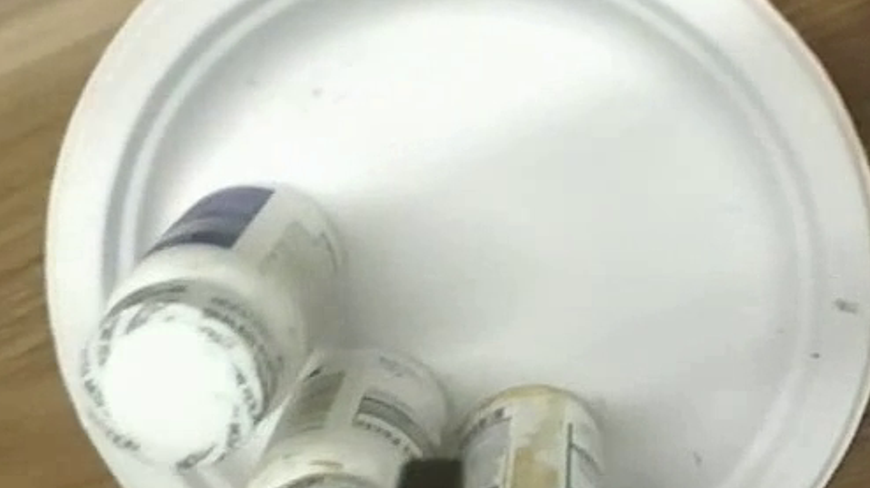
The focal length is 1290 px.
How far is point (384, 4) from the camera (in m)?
0.32
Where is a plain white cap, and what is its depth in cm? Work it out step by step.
Location: (176, 384)
Endpoints: (113, 335), (248, 436)
Size in pixels = √((248 - 113)² + (436 - 335)²) = 169 px
True size ≈ 3.6 cm
Distance from the camera = focal length × true size / size in pixels = 1290 × 3.6 / 169 = 27.5 cm
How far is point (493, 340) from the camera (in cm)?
36.2
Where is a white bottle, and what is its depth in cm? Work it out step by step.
Location: (215, 323)
Endpoints: (135, 266), (289, 378)
Size in pixels = √((289 - 135)² + (378 - 266)²) = 190 px
True size ≈ 4.1 cm
Distance from the camera = focal length × true size / size in pixels = 1290 × 4.1 / 190 = 27.8 cm
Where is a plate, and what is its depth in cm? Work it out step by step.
Location: (449, 50)
Endpoints: (117, 37), (868, 395)
Size in pixels = √((868 - 117)² + (395 - 37)²) = 832 px
True size ≈ 21.0 cm
Distance from the camera = focal length × true size / size in pixels = 1290 × 21.0 / 832 = 32.6 cm
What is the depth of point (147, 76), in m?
0.32
